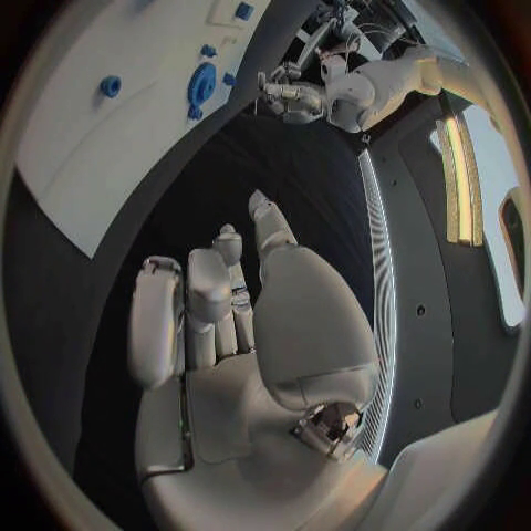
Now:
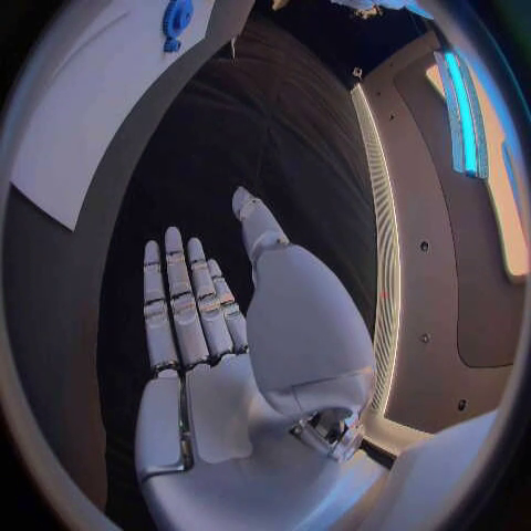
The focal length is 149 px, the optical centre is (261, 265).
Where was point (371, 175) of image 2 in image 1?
[372, 240]
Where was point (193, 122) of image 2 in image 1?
[210, 171]
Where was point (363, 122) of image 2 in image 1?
[368, 187]
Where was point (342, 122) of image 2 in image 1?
[348, 187]
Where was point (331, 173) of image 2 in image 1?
[333, 238]
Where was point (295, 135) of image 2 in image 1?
[303, 199]
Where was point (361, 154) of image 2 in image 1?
[364, 219]
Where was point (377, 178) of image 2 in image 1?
[379, 243]
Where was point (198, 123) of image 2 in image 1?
[215, 173]
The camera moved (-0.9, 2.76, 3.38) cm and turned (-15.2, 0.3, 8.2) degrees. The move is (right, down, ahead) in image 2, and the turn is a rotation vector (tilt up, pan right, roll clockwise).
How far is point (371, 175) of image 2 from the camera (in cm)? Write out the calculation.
In image 1: (372, 240)
Lens distortion: too large to triangulate
Estimated depth: about 136.4 cm
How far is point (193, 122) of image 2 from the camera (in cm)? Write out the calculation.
In image 1: (210, 171)
Lens distortion: too large to triangulate
Estimated depth: about 56.4 cm
